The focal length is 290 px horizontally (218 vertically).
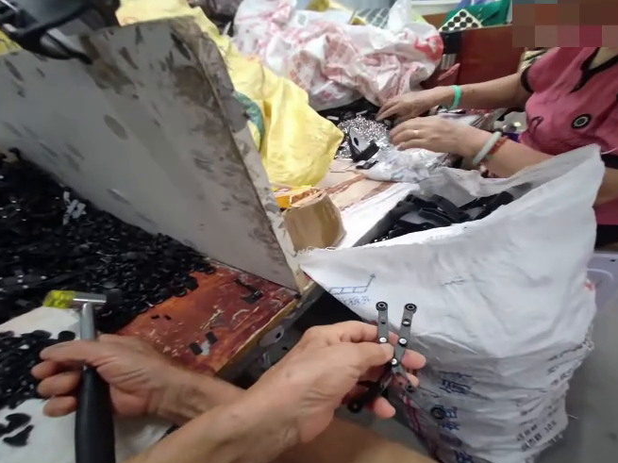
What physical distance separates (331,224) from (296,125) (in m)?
0.313

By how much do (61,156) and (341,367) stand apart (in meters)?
0.516

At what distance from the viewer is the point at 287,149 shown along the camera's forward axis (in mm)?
557

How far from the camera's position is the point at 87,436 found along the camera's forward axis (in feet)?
0.623

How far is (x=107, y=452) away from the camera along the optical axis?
0.604 ft

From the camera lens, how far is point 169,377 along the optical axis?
0.223 metres

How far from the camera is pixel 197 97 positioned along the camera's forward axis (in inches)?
7.37

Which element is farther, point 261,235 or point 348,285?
point 348,285

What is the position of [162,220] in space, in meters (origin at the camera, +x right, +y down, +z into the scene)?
(-0.205, -0.018, 0.431)

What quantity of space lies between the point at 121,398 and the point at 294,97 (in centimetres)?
73.9

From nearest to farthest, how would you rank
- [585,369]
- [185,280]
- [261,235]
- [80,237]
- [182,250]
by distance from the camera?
[261,235], [185,280], [182,250], [80,237], [585,369]

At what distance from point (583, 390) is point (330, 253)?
100.7cm

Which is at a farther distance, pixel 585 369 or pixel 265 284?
pixel 585 369

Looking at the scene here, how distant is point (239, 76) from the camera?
0.567 m

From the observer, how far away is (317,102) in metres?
0.819

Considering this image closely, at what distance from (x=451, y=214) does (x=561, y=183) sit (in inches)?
5.64

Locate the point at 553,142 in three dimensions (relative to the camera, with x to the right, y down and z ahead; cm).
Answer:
(43.4, -20.7, 52.9)

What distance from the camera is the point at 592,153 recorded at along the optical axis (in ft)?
0.992

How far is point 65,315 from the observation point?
0.348m

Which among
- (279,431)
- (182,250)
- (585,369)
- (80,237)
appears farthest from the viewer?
(585,369)

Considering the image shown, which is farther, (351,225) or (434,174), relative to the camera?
(434,174)

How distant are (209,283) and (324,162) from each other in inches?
13.54

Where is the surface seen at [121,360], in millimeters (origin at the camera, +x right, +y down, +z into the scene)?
(-149, 136, 226)
